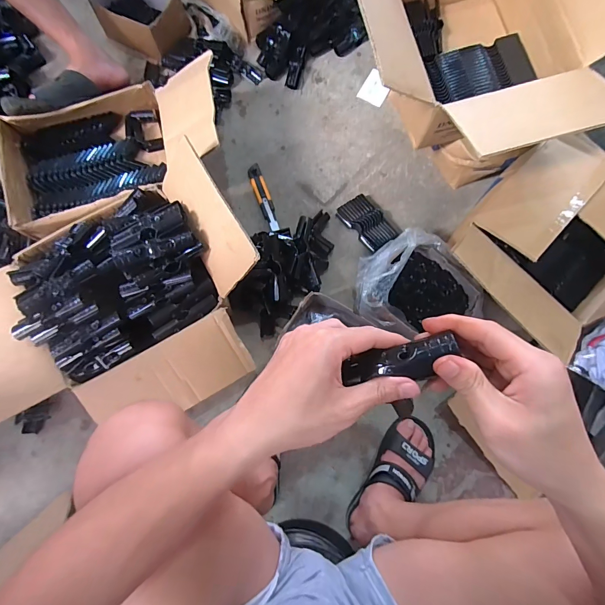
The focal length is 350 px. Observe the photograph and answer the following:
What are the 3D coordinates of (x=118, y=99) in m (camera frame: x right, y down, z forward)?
(-0.410, -0.454, 0.770)

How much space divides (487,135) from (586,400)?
0.560 metres

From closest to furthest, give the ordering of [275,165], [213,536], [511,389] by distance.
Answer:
1. [511,389]
2. [213,536]
3. [275,165]

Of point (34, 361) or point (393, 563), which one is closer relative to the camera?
point (393, 563)

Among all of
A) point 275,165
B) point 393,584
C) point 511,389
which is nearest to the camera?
point 511,389

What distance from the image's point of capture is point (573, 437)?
22.3 cm

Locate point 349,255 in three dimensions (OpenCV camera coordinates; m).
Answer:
(0.109, -0.107, 0.796)

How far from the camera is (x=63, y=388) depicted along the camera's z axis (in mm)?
616

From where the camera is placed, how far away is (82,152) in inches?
30.81

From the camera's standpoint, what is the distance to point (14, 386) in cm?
59.7

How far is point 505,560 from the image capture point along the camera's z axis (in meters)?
0.351

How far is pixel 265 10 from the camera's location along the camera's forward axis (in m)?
0.844

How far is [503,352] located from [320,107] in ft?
2.719

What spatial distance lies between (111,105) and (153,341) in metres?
0.569

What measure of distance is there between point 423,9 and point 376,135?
248 mm

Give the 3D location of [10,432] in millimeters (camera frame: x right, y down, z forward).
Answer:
(-602, 268, 712)

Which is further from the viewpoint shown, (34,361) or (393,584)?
(34,361)

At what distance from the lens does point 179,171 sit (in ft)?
2.060

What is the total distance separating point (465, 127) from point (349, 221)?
0.981 feet

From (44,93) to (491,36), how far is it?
93.6 cm

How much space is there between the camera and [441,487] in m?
0.705

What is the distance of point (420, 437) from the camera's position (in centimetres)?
69.9

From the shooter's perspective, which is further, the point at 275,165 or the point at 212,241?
the point at 275,165
